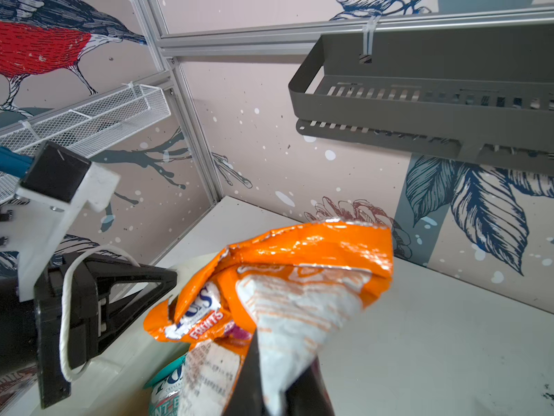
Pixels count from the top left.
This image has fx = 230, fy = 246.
the spot at pixel column 489, row 329 depth estimate (centimetres): 41.6
front-most of the spot at pixel column 512, row 211, the spot at pixel column 317, row 371: spot at pixel column 317, row 371
range to the spot at pixel column 250, row 73 (centimetres): 48.5
estimated depth of the spot at pixel column 254, row 364 (centimetres): 7.2
